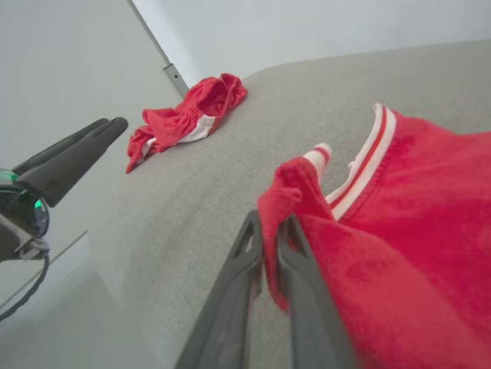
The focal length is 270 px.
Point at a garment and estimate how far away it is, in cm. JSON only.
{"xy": [472, 233], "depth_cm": 13.4}
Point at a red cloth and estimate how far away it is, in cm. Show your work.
Position in the image: (216, 94)
Opposite edges: (127, 147), (244, 87)
Apparent size = sqrt((244 - 127)^2 + (147 - 87)^2) = 131 px
Actual size: about 23.0 cm
Distance from the camera = focal length * actual size / apparent size = 270 * 23.0 / 131 = 47.4 cm
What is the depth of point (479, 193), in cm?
13.9
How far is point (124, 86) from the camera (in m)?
0.961
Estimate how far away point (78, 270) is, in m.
1.111
